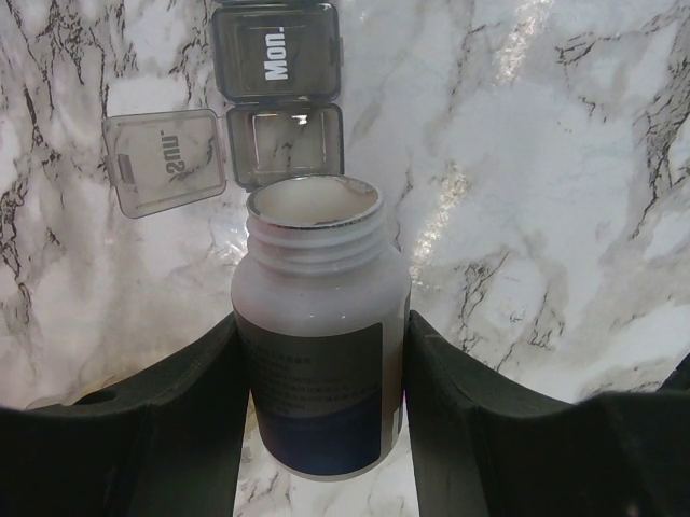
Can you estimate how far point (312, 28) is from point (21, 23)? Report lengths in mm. around 106 mm
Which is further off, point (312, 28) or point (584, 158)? point (584, 158)
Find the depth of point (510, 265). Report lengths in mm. around 181 mm
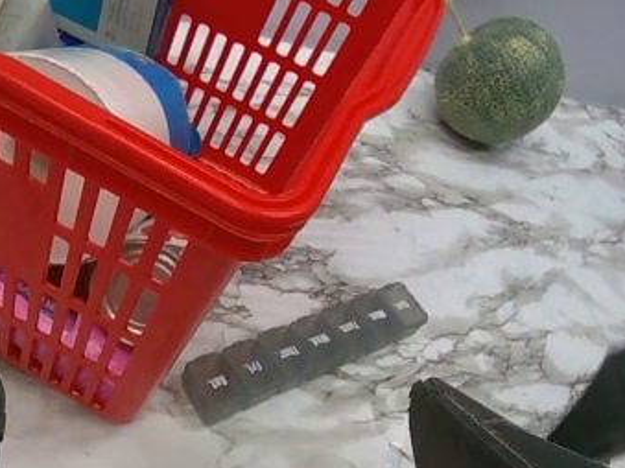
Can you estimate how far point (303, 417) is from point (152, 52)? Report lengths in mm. around 287 mm
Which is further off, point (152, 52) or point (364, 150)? point (364, 150)
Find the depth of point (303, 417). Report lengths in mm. around 481 mm
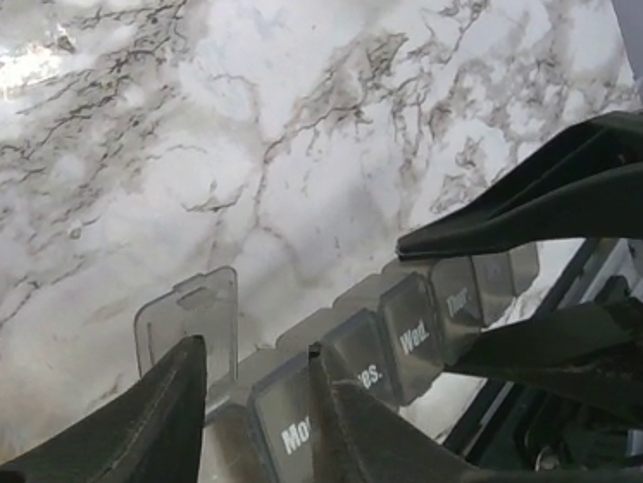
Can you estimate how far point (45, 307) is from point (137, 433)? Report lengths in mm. around 161 mm
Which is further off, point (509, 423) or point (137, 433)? point (509, 423)
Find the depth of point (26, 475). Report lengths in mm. around 75 mm
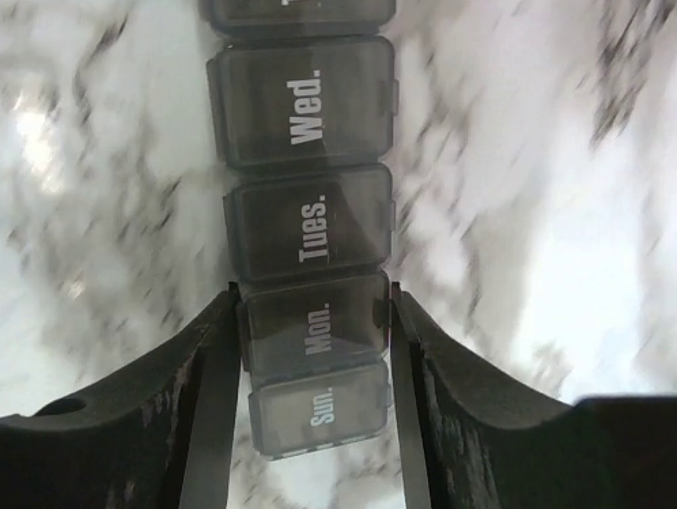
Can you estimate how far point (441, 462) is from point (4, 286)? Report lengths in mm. around 125 mm
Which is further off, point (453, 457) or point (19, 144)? point (19, 144)
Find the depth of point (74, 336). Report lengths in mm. around 153 mm
